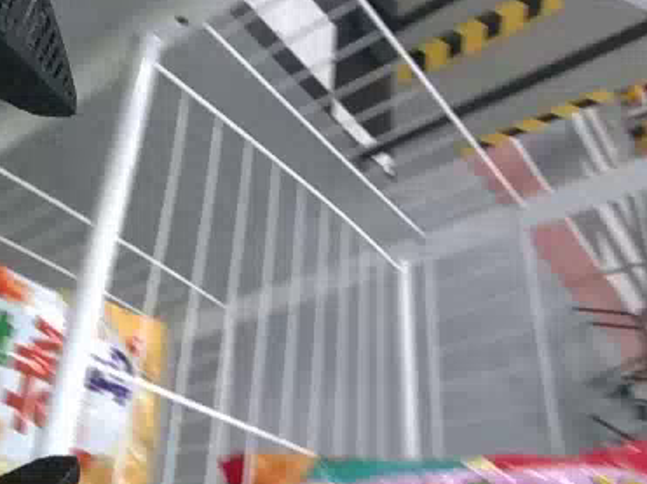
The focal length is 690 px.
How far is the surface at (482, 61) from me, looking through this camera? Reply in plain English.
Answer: The camera is separated from the surface at (482, 61) by 311.1 cm.
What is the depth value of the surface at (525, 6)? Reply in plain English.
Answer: As far as I can tell, the surface at (525, 6) is 291.3 cm from the camera.
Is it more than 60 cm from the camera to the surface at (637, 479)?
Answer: no
